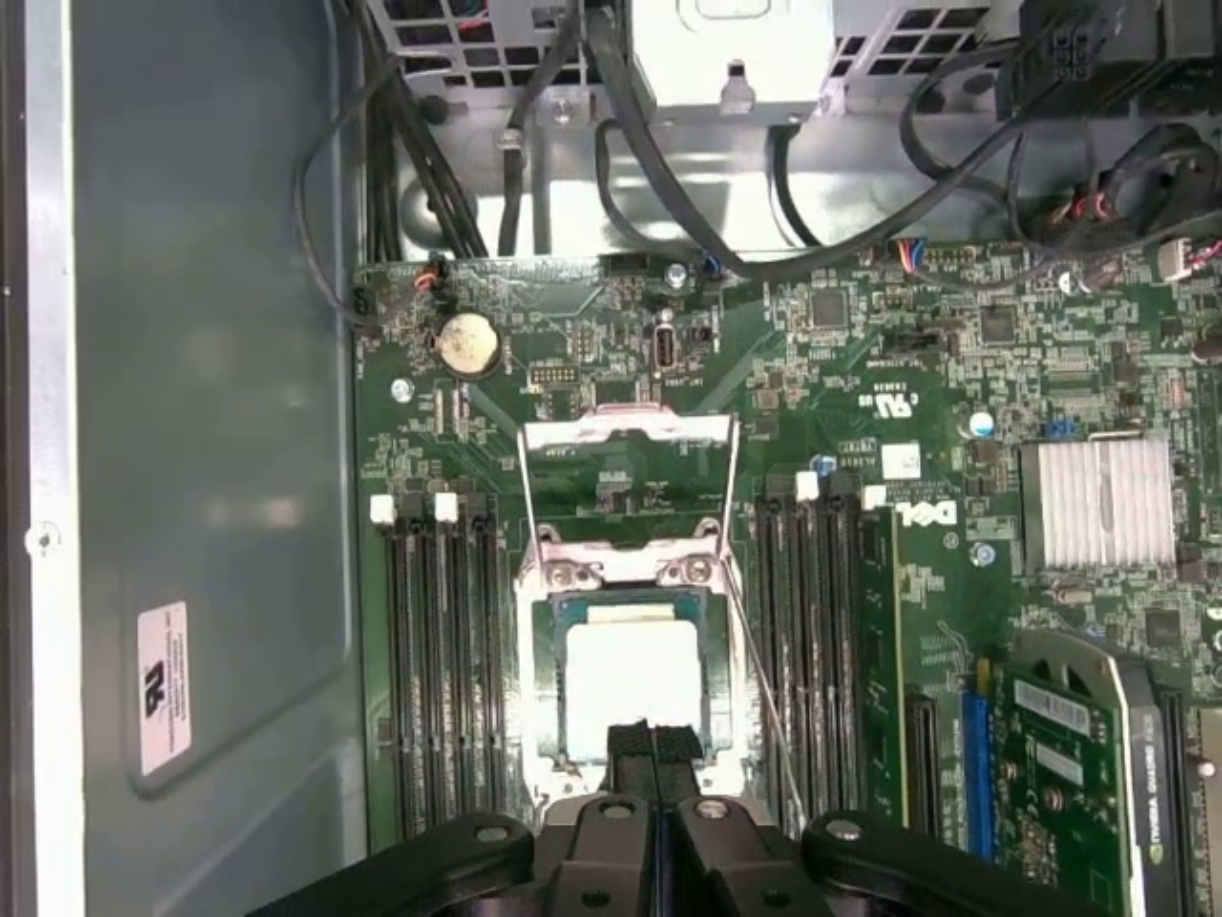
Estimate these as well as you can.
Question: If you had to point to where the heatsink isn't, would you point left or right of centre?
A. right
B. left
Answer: B.

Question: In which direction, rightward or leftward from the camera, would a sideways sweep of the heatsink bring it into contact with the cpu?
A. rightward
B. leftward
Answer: B.

